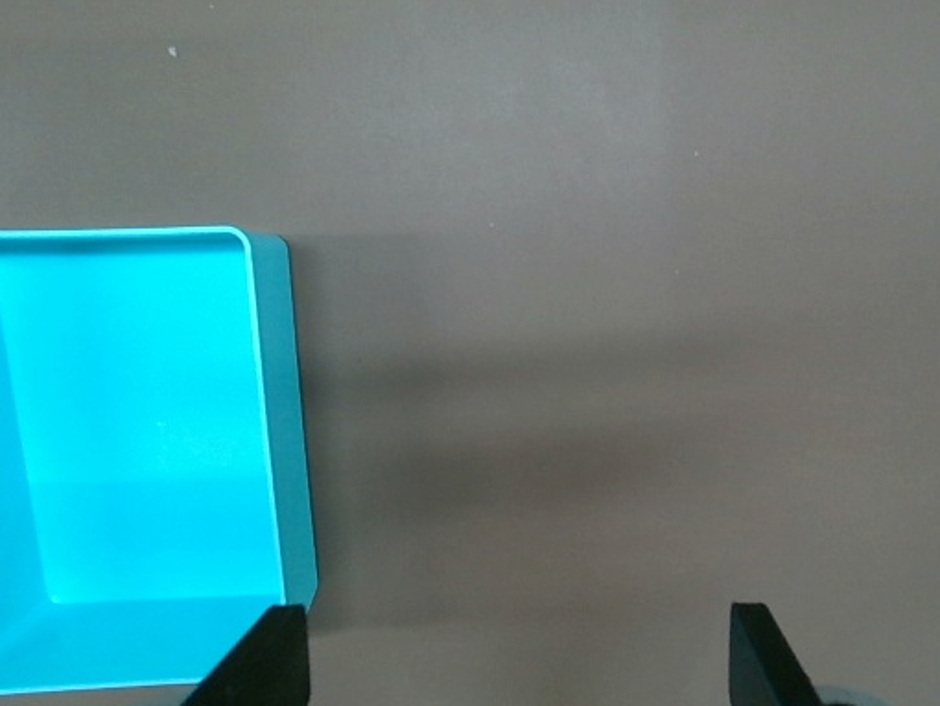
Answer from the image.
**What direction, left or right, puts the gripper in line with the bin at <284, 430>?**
Left

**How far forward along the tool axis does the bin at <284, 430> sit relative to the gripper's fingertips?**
34.8 cm

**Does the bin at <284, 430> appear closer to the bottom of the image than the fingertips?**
No

